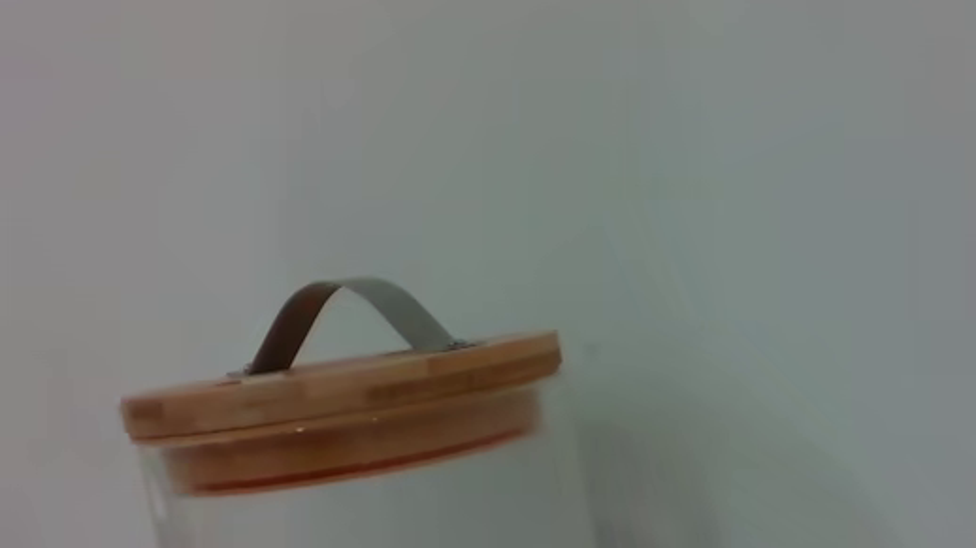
In the real world, the longest dimension of the wooden lid at (396, 381) is about 14.4 centimeters.
From where the picture was taken, the wooden lid at (396, 381) is about 35.0 centimeters away.
